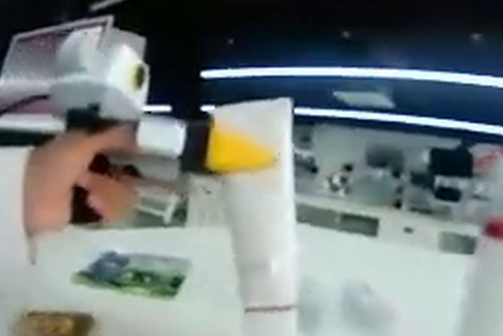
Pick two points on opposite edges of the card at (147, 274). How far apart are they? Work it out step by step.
True size ≈ 12.4 cm
Endpoints: (83, 268), (184, 279)
Size in pixels = √((184 − 83)² + (279 − 268)²) = 102 px
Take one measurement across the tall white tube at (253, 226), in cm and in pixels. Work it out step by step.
True size ≈ 4.8 cm
Endpoints: (228, 228), (294, 225)
Size in pixels = √((294 − 228)² + (228 − 225)²) = 66 px
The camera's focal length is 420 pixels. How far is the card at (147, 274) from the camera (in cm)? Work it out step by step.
Depth = focal length × true size / size in pixels = 420 × 12.4 / 102 = 51.1 cm
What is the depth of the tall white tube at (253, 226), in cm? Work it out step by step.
Depth = focal length × true size / size in pixels = 420 × 4.8 / 66 = 30.5 cm
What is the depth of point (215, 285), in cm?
49.0
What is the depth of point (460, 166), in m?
5.003
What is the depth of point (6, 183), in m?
0.260
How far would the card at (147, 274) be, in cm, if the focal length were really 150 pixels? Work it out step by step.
Depth = focal length × true size / size in pixels = 150 × 12.4 / 102 = 18.2 cm
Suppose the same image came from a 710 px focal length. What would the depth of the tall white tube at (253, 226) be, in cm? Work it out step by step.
Depth = focal length × true size / size in pixels = 710 × 4.8 / 66 = 51.6 cm
